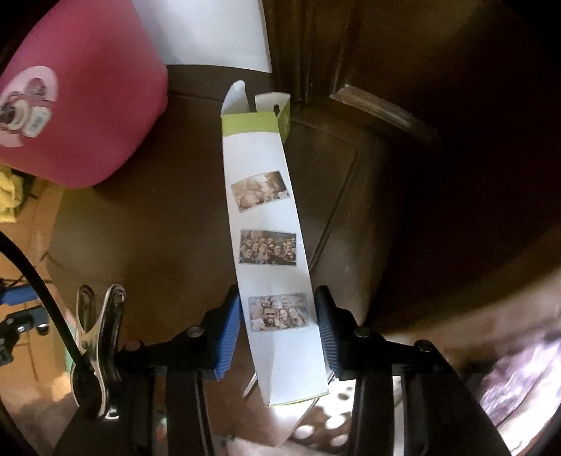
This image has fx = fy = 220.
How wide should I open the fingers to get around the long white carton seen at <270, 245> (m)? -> 0.040 m
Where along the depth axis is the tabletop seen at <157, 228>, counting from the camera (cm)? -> 17.7 cm
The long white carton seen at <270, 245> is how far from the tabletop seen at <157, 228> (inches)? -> 4.8 in
